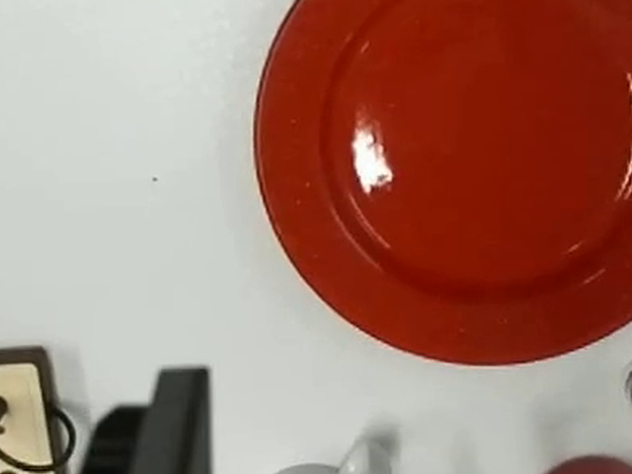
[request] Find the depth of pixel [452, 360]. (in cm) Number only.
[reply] 67.0
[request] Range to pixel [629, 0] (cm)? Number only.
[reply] 61.3
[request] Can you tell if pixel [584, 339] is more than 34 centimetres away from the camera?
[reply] Yep.
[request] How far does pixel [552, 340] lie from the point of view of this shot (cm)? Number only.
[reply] 66.8
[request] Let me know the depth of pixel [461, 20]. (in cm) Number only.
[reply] 62.7
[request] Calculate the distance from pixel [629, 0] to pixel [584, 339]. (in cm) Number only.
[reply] 18.7
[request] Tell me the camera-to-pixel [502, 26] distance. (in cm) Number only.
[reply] 62.7
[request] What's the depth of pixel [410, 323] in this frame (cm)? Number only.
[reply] 66.7
